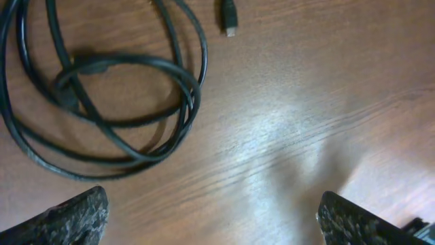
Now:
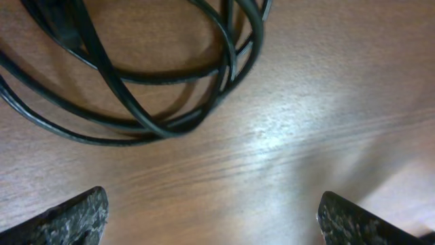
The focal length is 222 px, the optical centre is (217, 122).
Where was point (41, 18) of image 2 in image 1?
[49, 95]
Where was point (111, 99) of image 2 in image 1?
[103, 144]
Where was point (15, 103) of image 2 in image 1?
[35, 157]
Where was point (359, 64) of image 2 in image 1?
[291, 85]
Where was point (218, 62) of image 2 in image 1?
[179, 103]
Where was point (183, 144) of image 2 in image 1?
[165, 171]
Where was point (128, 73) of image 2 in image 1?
[115, 122]
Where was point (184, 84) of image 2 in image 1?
[157, 123]
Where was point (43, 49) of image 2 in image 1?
[51, 116]
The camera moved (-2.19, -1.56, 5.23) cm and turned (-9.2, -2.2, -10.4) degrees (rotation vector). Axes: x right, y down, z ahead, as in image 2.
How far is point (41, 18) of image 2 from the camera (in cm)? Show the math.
In image 1: (49, 95)
Lens distortion: small
Corrected for the turn = (49, 95) rotated by (9.2, 2.2, 10.4) degrees = (66, 29)
Shift in x = 66 - 41 = 25 px
Pixels from centre = 66 - 217 = -151 px
Depth = (focal length * move right - pixels from centre * move ahead) / shift = (222 * (-2.19) - (-151) * 5.23) / 25 = (-486.18 - (-789.73)) / 25 = 303.55 / 25 = 12.1 cm
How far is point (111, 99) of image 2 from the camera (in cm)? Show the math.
In image 1: (103, 144)
Lens distortion: small
Corrected for the turn = (103, 144) rotated by (9.2, 2.2, 10.4) degrees = (114, 88)
Shift in y = 88 - 99 = -11 px
Pixels from centre = 88 - 122 = -34 px
Depth = (focal length * move down - pixels from centre * move ahead) / shift = (222 * (-1.56) - (-34) * 5.23) / (-11) = (-346.32 - (-177.82)) / (-11) = -168.5 / (-11) = 15.3 cm
